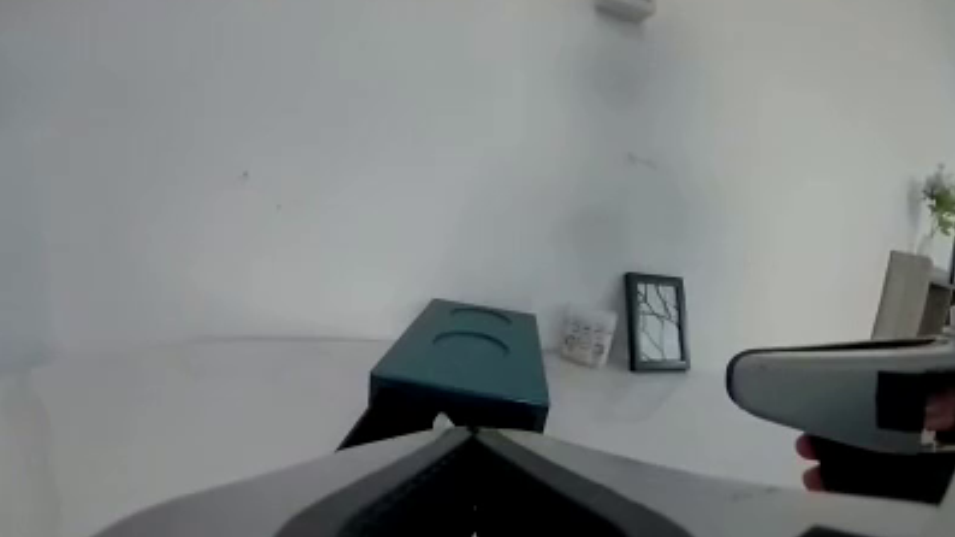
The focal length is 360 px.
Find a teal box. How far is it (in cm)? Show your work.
Pixel: (460, 357)
Endpoints: (387, 351), (544, 378)
Size in pixels = √((544 - 387)² + (378 - 351)²) = 159 px
Actual size ≈ 14.5 cm
Distance = focal length · actual size / size in pixels = 360 · 14.5 / 159 = 32.8 cm
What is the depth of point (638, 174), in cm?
52.1
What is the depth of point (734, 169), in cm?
54.9
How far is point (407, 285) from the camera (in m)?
0.49
